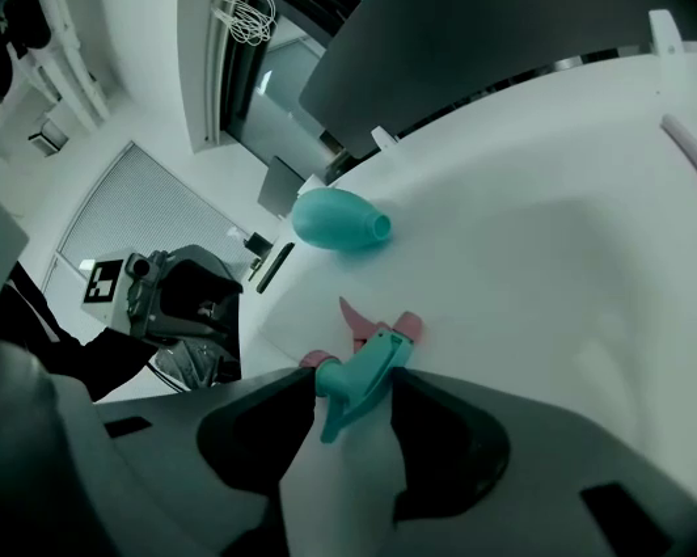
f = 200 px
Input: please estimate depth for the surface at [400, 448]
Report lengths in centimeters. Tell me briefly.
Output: The scene depth at the surface at [400, 448] is 8.3 centimetres.
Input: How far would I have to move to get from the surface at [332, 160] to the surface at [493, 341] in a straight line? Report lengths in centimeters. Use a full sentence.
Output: The straight-line distance between the surface at [332, 160] and the surface at [493, 341] is 209.6 centimetres.
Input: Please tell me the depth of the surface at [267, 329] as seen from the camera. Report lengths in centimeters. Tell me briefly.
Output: The scene depth at the surface at [267, 329] is 32.2 centimetres.
